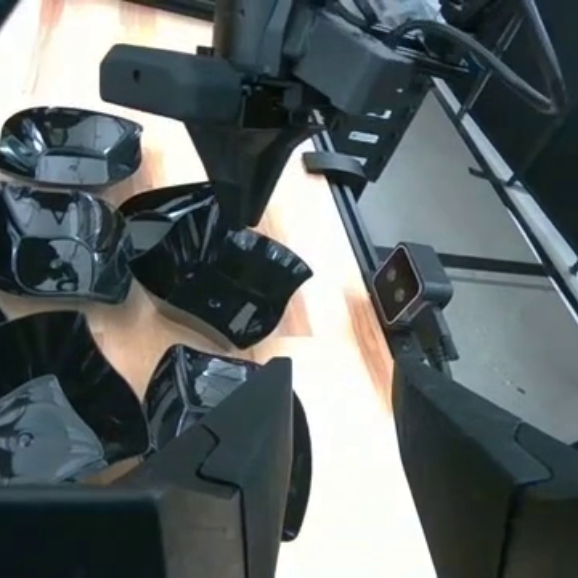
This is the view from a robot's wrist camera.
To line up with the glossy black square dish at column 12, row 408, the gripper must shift left.
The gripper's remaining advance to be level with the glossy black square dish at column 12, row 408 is 11.8 centimetres.
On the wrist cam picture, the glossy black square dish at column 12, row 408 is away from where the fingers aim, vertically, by 8.1 centimetres down.
